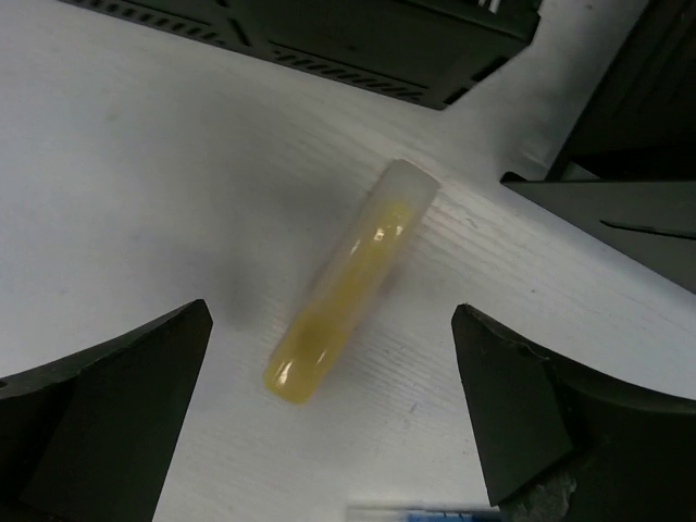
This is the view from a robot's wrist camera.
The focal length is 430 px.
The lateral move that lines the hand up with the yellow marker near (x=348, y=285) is 6 millimeters right.
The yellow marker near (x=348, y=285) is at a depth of 180 millimeters.
